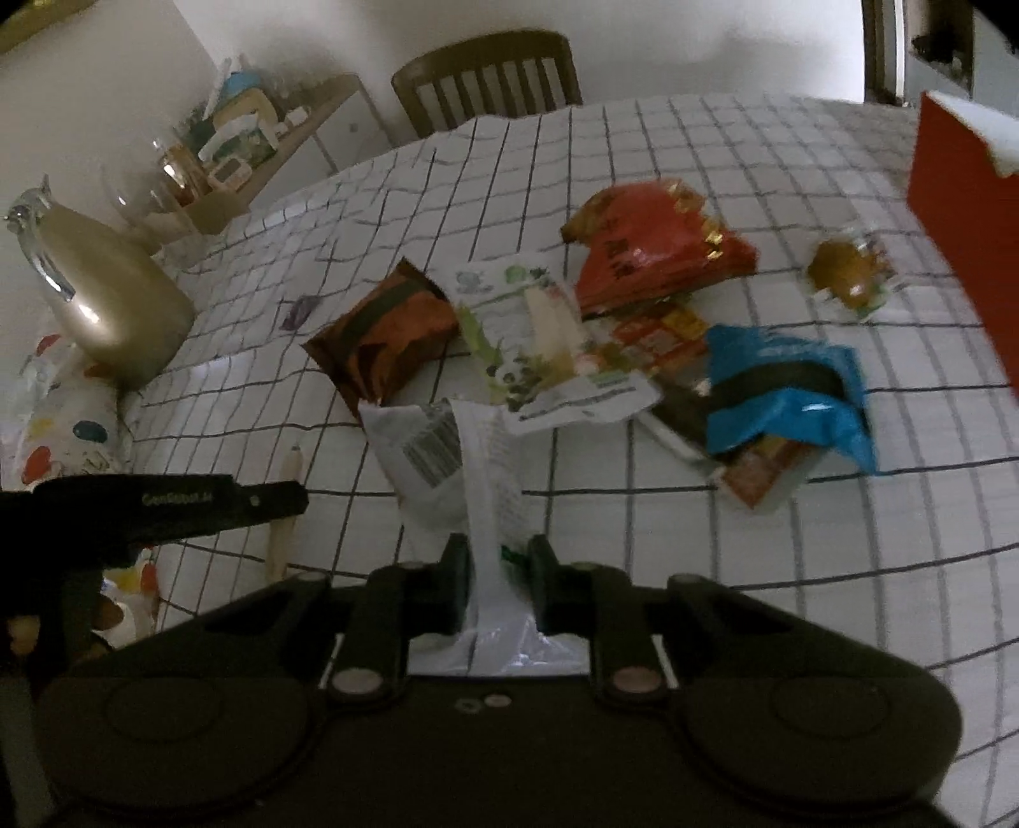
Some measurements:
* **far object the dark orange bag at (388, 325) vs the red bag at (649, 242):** dark orange bag
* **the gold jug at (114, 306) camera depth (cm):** 38.5
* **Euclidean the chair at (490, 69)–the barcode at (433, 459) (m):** 1.100
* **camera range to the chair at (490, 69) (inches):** 33.9
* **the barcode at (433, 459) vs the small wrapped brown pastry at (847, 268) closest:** barcode
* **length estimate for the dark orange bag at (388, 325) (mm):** 86
